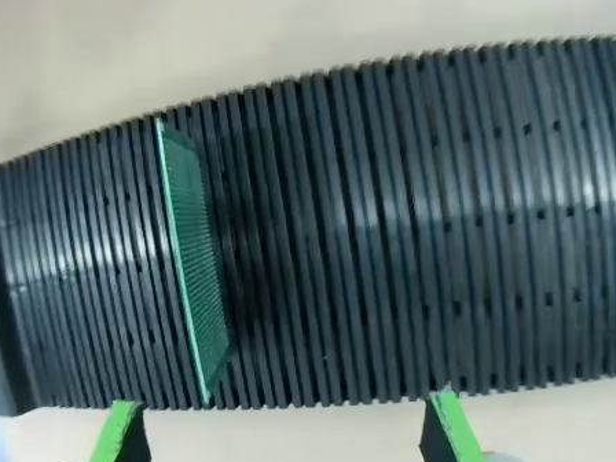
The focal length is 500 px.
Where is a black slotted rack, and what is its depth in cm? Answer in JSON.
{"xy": [486, 219], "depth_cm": 22.6}
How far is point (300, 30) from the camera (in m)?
0.258
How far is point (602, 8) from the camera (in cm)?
21.2
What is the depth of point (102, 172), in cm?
27.9
